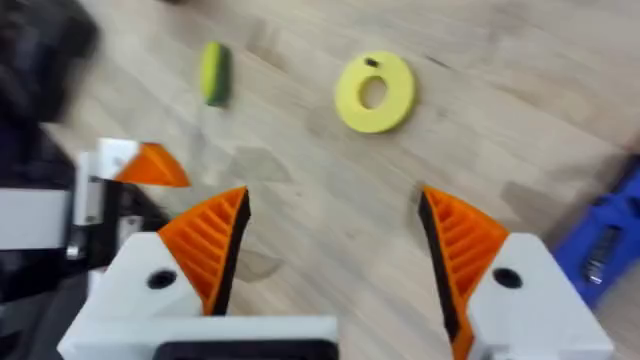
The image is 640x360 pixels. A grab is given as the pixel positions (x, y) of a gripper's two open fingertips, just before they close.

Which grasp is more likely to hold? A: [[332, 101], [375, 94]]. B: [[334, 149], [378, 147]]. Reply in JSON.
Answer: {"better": "A", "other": "misses"}

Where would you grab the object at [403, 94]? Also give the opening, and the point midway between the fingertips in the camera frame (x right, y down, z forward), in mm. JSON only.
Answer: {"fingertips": [[377, 92], [400, 46]], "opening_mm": 53, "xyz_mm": [70, -114, 398]}

